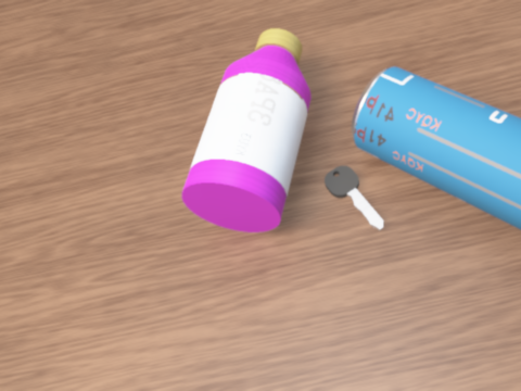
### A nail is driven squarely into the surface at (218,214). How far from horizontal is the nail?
0°

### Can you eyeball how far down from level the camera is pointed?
57°

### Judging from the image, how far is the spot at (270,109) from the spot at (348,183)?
6.6 cm

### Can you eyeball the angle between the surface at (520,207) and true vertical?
21°

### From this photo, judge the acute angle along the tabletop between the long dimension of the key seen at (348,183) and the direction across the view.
60°

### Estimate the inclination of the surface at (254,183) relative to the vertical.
51°

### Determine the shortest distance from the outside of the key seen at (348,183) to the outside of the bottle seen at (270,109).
2.1 cm

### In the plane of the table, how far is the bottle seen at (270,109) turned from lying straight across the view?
76°

